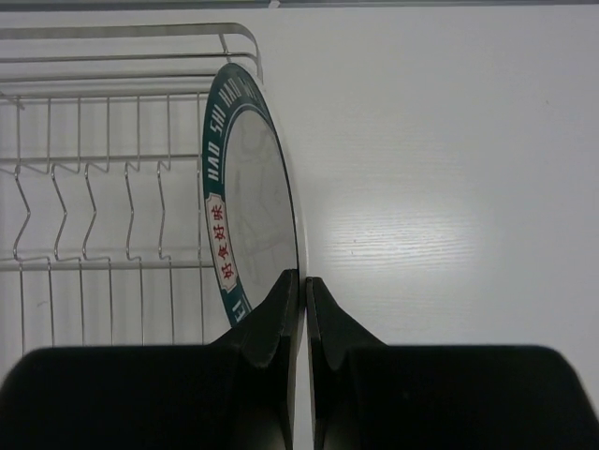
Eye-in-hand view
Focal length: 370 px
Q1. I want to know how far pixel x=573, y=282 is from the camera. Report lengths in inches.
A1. 14.9 in

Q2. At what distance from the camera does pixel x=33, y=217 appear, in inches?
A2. 15.1 in

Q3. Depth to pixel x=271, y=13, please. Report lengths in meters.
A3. 0.381 m

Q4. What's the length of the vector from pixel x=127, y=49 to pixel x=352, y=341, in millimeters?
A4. 418 mm

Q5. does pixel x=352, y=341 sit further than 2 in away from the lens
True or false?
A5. true

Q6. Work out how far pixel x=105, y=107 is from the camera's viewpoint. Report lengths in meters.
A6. 0.383 m

